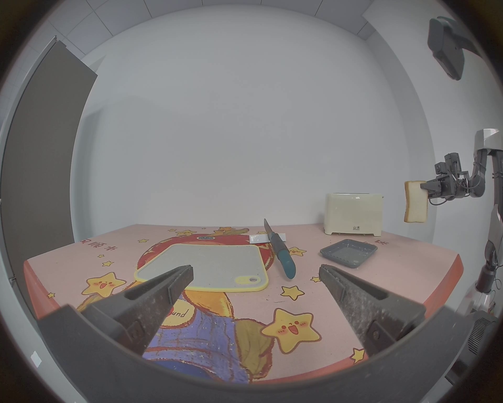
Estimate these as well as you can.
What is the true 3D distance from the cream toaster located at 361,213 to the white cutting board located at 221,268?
Straight line: 49.9 cm.

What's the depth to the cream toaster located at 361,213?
Somewhere near 42.0 cm.

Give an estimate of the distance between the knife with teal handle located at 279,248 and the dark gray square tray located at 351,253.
About 21.7 cm.

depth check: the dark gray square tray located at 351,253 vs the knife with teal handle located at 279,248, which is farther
It would be the dark gray square tray.

